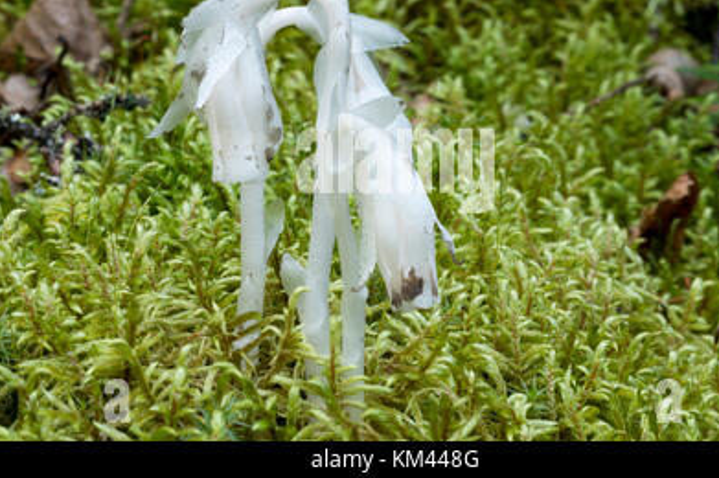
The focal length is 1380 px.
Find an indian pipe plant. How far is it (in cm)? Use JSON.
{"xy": [339, 147], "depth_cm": 31.8}
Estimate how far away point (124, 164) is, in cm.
45.5
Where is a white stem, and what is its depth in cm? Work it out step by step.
Pixel: (350, 300)
Endpoints: (344, 195), (359, 418)
Size in pixels = sqrt((359 - 344)^2 + (418 - 195)^2) = 224 px
True size: about 5.4 cm
Distance from the camera = focal length * true size / size in pixels = 1380 * 5.4 / 224 = 33.3 cm
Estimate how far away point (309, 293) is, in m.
0.335
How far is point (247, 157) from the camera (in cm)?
32.1
